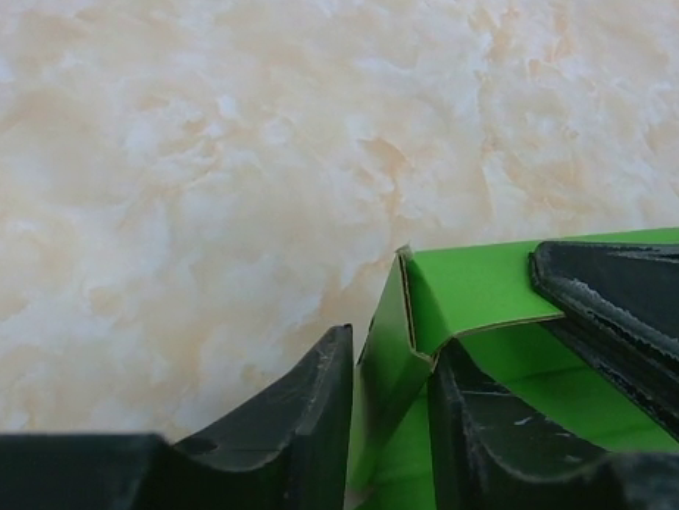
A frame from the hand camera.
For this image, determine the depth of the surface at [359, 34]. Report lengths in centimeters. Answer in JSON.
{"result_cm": 27.3}
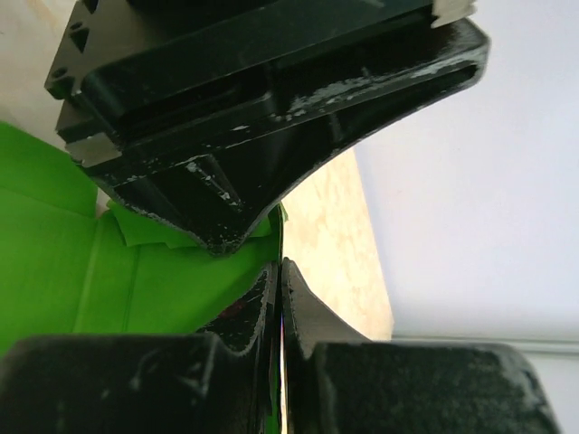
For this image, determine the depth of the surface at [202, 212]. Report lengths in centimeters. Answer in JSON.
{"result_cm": 13.1}
